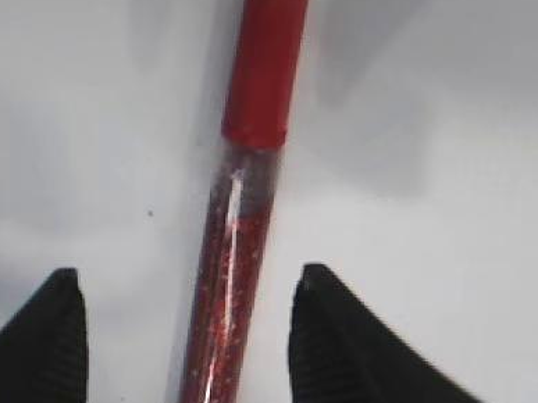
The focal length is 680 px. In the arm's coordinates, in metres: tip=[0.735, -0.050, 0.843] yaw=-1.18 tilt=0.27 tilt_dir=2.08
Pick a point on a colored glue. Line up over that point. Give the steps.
Colored glue: at (245, 250)
Where the gripper would land: (221, 193)
Offset right in the image: about 0.007 m
Offset up in the image: about -0.013 m
Image right, in the arm's axes = (cos(yaw), sin(yaw)) = (cos(-1.18), sin(-1.18)) = (0.381, -0.925)
Image up, in the arm's axes = (-sin(yaw), cos(yaw)) = (0.925, 0.381)
Move = offset right * image right + offset up * image up = 0.007 * (0.381, -0.925) + (-0.013) * (0.925, 0.381) = (-0.009, -0.011) m
New position = tip + move = (0.735, -0.050) + (-0.009, -0.011) = (0.726, -0.061) m
Distance to move = sqrt((-0.009)^2 + (-0.011)^2) = 0.014 m
Lined up before moving (within 0.02 m)? 0.014 < 0.02, so yes
